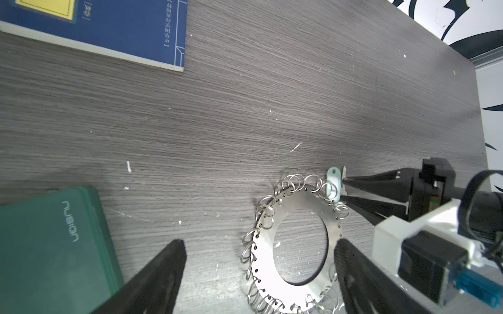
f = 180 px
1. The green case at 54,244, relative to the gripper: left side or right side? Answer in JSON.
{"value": "left"}
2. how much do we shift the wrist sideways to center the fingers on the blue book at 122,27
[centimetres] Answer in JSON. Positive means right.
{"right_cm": -12.1}
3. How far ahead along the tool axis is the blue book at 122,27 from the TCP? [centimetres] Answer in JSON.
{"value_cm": 13.0}
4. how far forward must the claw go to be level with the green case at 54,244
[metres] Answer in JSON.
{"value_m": 0.019}
